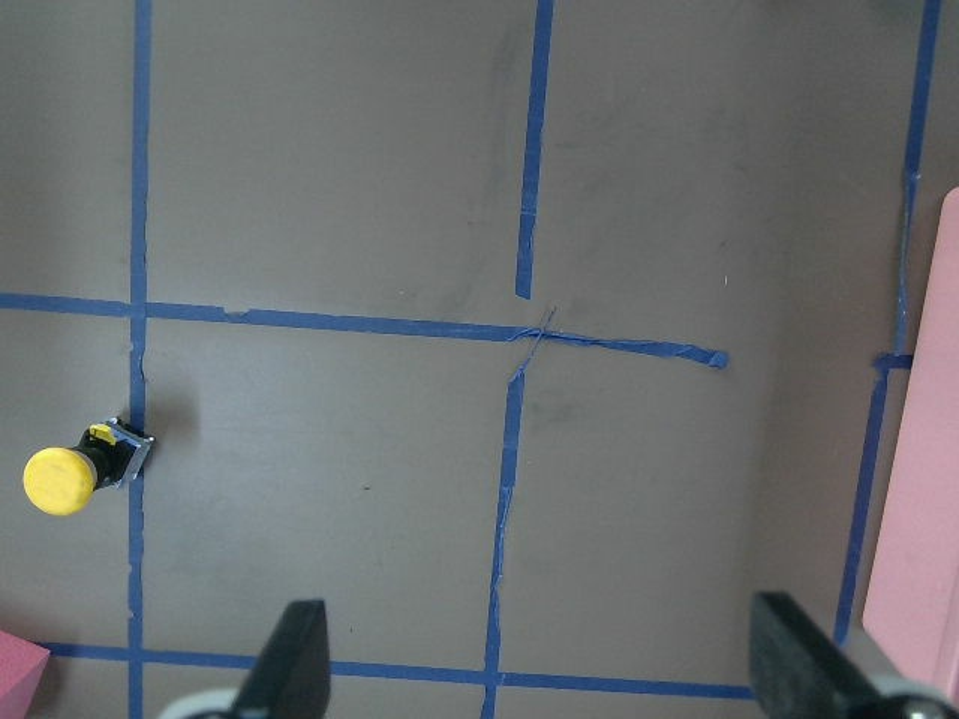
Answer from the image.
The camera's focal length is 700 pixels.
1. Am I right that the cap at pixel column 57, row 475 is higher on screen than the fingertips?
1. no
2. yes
2. yes
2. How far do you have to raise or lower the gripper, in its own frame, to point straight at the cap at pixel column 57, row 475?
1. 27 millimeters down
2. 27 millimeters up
1. 27 millimeters down
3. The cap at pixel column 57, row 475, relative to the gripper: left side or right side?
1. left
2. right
1. left
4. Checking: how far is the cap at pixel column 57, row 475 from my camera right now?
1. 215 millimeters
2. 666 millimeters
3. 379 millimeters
3. 379 millimeters
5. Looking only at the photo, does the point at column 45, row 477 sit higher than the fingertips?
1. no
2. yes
2. yes
